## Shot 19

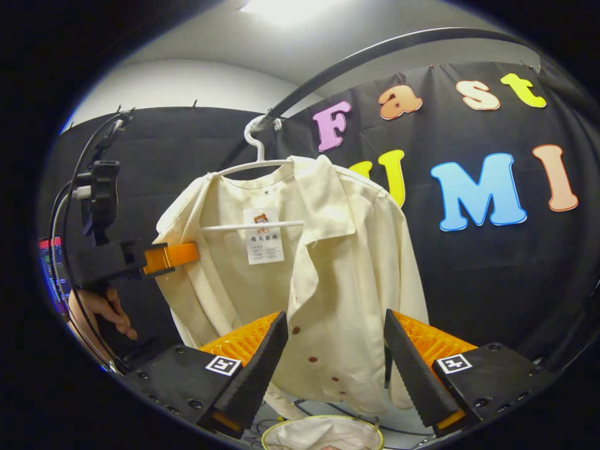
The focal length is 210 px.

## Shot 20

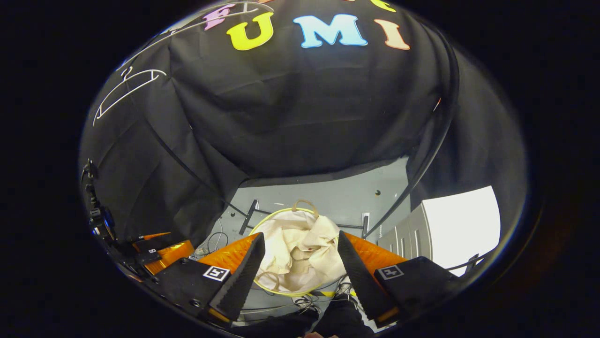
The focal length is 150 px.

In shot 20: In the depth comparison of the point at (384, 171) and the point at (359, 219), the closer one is the point at (359, 219).
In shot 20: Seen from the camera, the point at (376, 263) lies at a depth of 7.6 cm.
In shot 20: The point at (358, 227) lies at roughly 92.4 cm from the camera.
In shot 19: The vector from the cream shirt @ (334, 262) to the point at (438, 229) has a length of 59.4 cm.
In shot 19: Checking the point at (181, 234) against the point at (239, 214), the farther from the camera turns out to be the point at (239, 214).
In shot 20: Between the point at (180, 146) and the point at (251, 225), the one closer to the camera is the point at (180, 146).
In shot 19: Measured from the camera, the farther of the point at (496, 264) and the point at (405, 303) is the point at (496, 264).
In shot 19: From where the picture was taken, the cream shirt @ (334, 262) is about 24.1 cm away.
